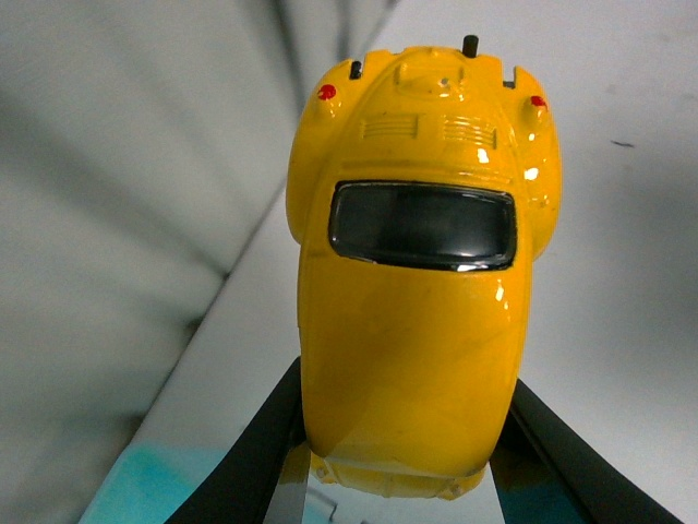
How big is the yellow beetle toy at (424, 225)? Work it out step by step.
Actual size: about 7.8 cm
Edges: (424, 47), (424, 496)
Size in the image = 496 - 47 = 449 px
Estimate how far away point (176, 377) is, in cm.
34.7
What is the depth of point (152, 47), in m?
0.19
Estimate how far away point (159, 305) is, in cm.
29.9
